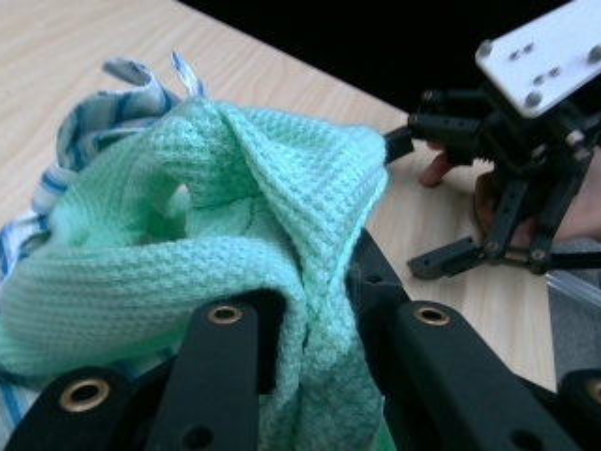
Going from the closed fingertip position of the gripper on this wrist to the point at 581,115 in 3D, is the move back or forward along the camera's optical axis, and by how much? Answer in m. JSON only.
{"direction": "forward", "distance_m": 0.097}

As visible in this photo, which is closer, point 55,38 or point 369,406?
point 369,406

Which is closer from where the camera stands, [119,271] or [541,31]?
[119,271]

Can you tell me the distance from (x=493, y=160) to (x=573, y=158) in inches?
2.02

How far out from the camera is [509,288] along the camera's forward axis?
29.3 cm

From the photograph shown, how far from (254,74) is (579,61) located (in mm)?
238

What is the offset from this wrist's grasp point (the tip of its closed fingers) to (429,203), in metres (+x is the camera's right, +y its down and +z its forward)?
(0.098, -0.024, 0.209)

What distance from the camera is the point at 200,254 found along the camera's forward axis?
3.16 inches

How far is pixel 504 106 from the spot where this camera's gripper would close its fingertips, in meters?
0.168

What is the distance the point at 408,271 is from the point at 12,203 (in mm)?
237

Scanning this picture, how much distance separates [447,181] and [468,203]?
0.025 meters

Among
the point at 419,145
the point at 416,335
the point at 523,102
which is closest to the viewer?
the point at 416,335

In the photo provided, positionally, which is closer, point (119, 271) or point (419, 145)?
point (119, 271)

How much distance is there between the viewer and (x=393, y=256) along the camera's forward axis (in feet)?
0.903

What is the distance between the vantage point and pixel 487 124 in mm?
263

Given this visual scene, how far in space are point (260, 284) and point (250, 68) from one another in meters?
0.323

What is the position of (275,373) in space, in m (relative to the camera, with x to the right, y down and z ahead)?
(-0.005, 0.028, 0.078)

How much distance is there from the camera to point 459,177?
358mm

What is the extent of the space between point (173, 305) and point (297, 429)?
3.5 cm

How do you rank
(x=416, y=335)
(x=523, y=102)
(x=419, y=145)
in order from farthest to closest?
1. (x=419, y=145)
2. (x=523, y=102)
3. (x=416, y=335)

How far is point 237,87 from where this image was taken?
0.336 meters

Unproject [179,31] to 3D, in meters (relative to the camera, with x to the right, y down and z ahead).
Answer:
(-0.110, -0.177, 0.361)

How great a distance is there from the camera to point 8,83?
0.841ft

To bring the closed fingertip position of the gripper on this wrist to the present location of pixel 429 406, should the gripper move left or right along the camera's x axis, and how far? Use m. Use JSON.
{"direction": "right", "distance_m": 0.018}

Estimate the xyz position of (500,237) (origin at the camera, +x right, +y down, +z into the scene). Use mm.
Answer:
(112, 7, 239)

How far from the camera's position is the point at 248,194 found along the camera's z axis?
0.317 feet

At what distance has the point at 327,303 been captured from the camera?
7.9 cm
